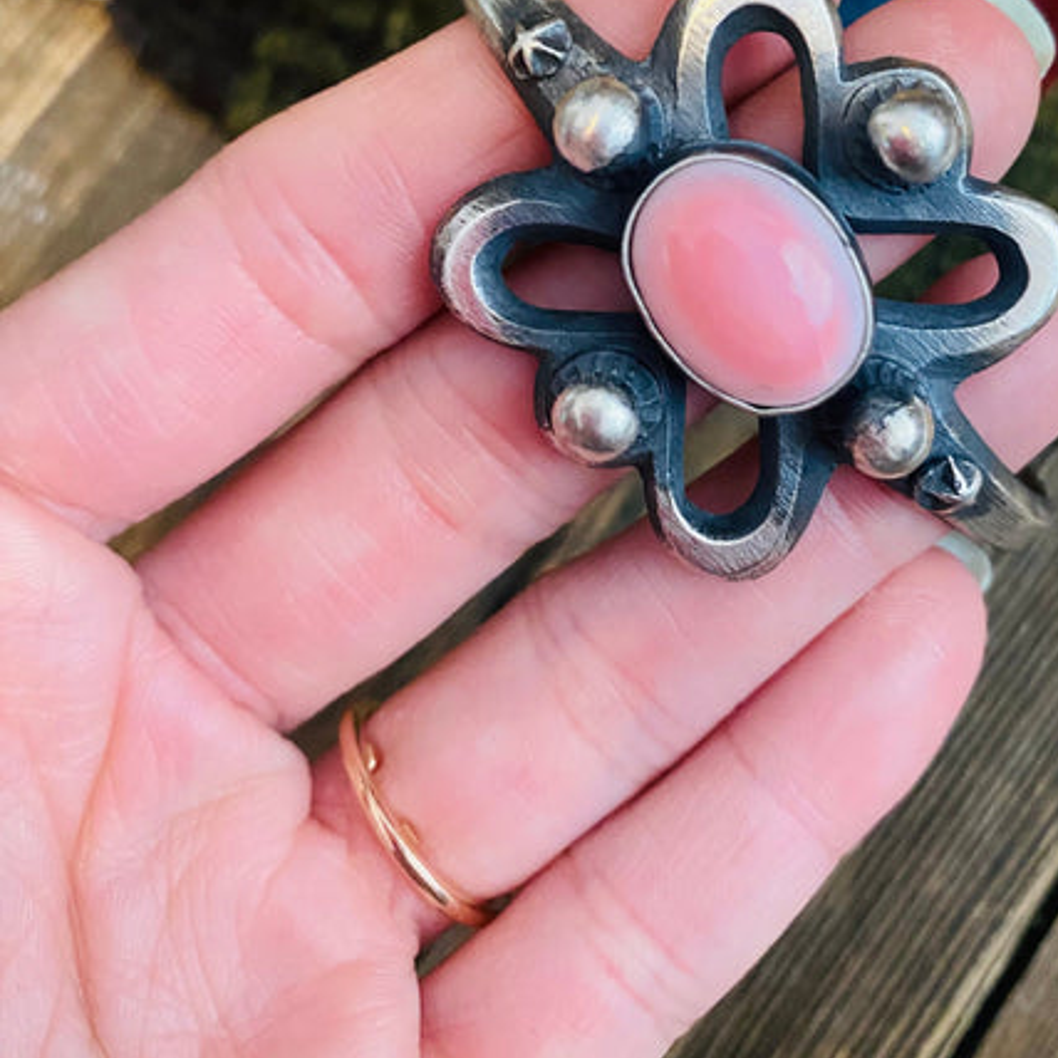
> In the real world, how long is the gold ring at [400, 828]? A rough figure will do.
About 2 cm
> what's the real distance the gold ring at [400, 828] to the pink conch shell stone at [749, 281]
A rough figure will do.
About 6 cm
